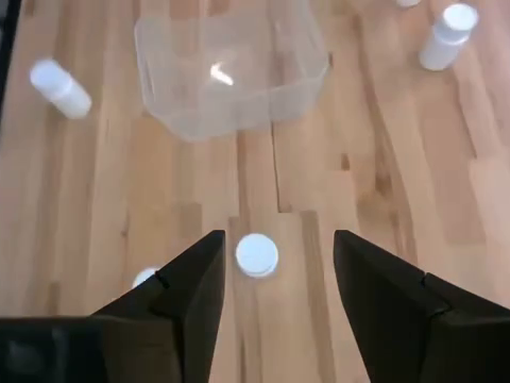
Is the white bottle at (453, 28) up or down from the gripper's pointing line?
up
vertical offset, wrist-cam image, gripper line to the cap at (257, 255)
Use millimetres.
108 millimeters down
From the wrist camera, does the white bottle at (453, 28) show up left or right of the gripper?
right
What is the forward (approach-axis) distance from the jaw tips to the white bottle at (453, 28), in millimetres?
314 millimeters
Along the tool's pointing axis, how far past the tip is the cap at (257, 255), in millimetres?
177 millimeters
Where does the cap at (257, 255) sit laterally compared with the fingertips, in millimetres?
7 millimeters to the left
